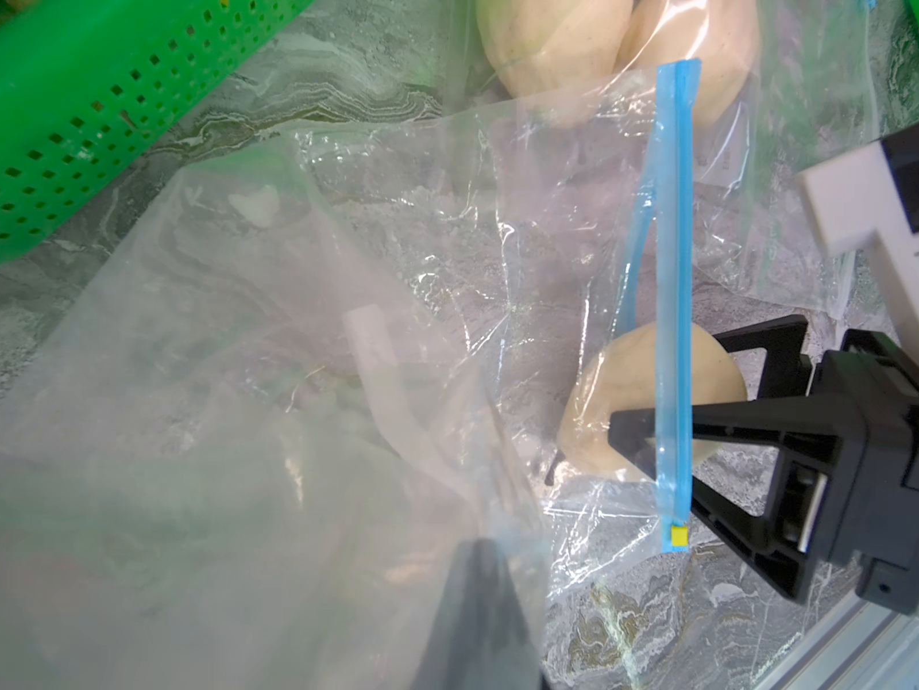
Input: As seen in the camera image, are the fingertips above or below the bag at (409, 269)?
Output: below
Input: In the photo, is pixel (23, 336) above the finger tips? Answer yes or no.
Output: yes
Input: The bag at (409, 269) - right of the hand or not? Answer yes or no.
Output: no
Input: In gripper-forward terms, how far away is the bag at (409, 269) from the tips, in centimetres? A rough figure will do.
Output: 13
